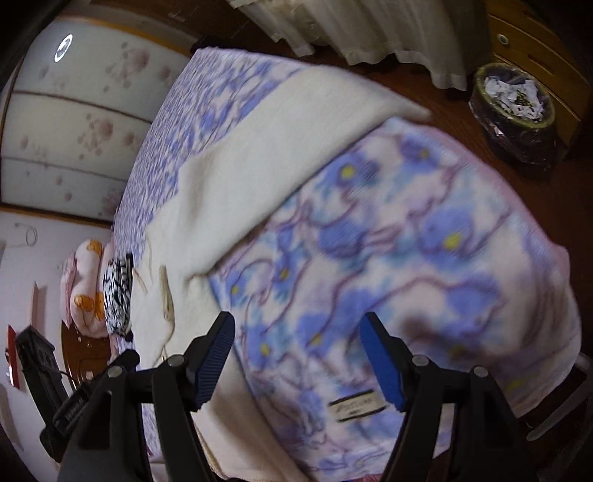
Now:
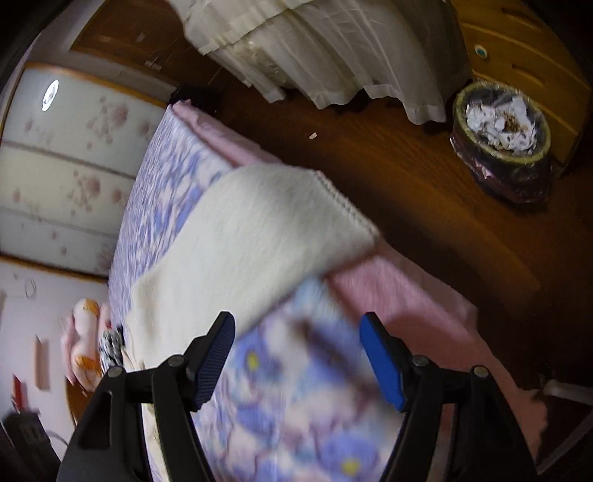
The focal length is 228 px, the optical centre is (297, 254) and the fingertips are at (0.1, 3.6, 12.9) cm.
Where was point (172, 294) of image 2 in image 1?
[235, 163]
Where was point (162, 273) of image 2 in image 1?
[222, 147]
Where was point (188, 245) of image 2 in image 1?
[265, 115]
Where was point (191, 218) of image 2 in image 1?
[267, 99]
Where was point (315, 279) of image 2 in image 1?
[398, 116]
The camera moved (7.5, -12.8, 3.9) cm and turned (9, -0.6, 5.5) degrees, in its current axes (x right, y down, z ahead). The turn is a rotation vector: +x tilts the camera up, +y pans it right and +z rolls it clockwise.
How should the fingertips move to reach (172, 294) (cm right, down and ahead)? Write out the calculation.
In image 1: (235, 163)
Lens distortion: too large to triangulate
Depth ≈ 27.2 cm
Right of the camera ≈ -16.9 cm
Down from the camera ≈ 5.5 cm
Offset = (right, down, depth) − fingertips = (-16.9, 5.5, 27.2) − (0.1, 3.6, 12.9) = (-17.0, 1.9, 14.3) cm
Would the fingertips close on that exact spot? no
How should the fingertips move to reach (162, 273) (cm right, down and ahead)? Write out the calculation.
In image 1: (222, 147)
Lens distortion: too large to triangulate
Depth ≈ 29.4 cm
Right of the camera ≈ -20.0 cm
Down from the camera ≈ 2.7 cm
Offset = (right, down, depth) − fingertips = (-20.0, 2.7, 29.4) − (0.1, 3.6, 12.9) = (-20.1, -0.9, 16.5) cm
Would the fingertips close on that exact spot? no
